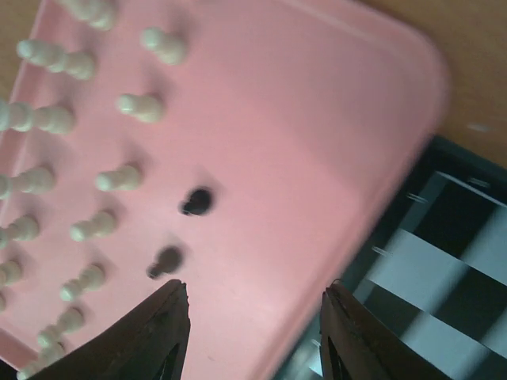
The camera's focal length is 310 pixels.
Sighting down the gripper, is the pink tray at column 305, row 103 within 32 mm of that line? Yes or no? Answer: No.
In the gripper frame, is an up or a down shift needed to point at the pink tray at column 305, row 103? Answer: Up.
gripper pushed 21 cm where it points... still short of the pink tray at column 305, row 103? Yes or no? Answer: No.
